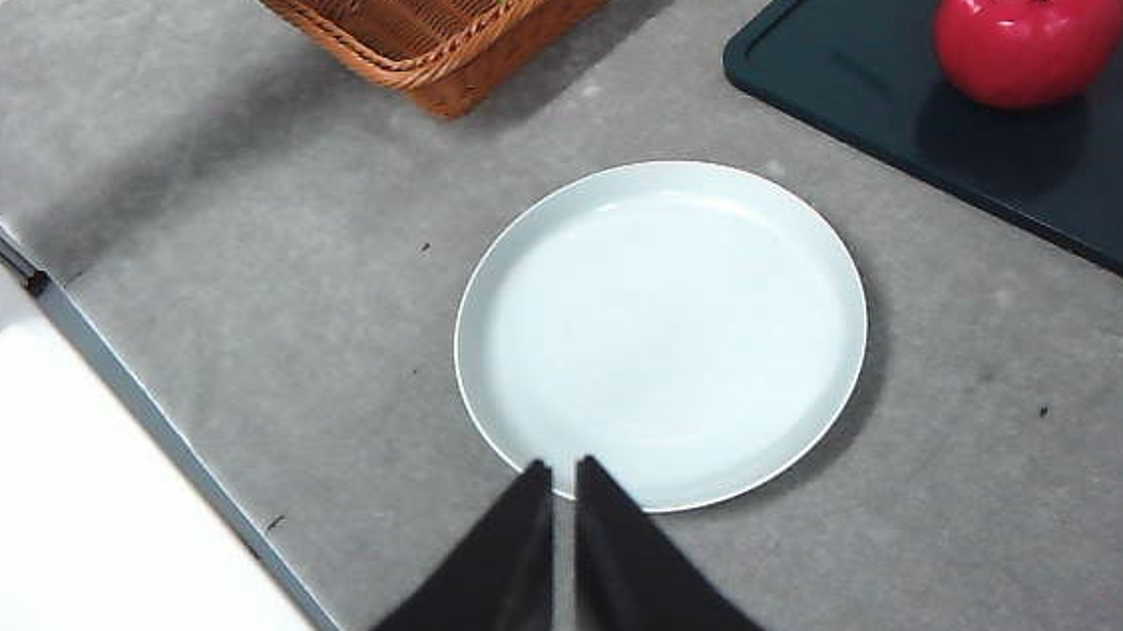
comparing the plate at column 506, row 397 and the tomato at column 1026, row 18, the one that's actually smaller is the tomato.
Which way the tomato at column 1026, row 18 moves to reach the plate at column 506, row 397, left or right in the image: left.
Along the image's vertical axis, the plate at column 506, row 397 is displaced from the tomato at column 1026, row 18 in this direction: down.
